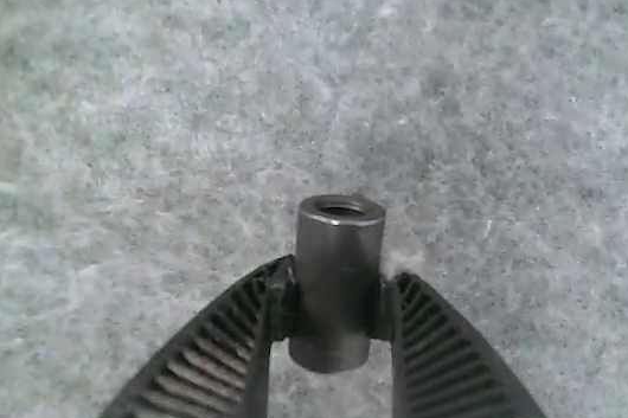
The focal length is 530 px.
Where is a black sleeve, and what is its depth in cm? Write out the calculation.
Location: (338, 251)
Endpoints: (332, 372), (342, 194)
Span in the image = sqrt((342 - 332)^2 + (372 - 194)^2) = 178 px
Actual span ≈ 4.2 cm
Distance = focal length * actual span / span in the image = 530 * 4.2 / 178 = 12.5 cm
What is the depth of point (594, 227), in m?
0.154
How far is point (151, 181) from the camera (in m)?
0.139
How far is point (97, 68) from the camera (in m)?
0.138
